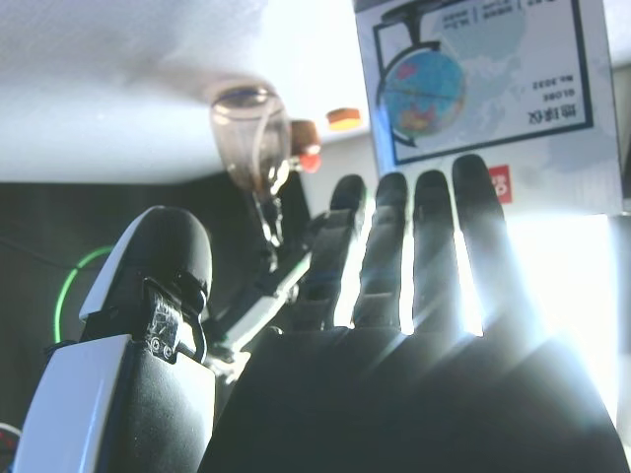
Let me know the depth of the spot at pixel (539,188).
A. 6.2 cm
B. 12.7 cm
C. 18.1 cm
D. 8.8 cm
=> C
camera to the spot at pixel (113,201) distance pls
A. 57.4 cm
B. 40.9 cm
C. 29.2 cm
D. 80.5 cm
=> A
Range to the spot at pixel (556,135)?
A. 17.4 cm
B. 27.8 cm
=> A
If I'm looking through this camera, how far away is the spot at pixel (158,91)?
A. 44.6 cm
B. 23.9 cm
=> B
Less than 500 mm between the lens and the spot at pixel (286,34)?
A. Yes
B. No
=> A
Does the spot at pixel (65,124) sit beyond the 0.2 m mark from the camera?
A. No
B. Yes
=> B
